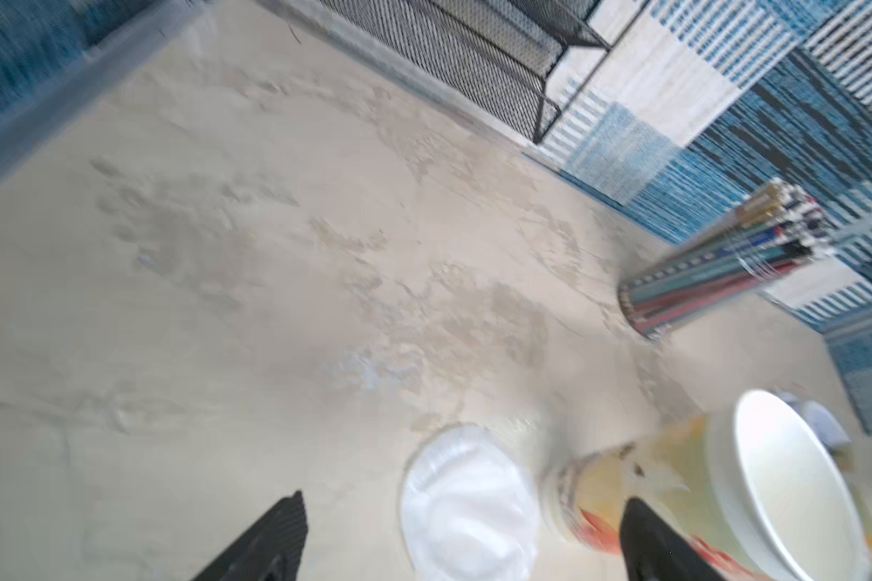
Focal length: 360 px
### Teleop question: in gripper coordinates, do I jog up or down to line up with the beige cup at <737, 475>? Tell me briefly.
It's down in the gripper's frame.

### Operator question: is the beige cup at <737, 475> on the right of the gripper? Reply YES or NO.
YES

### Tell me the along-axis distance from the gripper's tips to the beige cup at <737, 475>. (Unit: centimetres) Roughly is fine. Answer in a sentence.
The remaining forward travel before the fingers are even with the beige cup at <737, 475> is 5 cm.

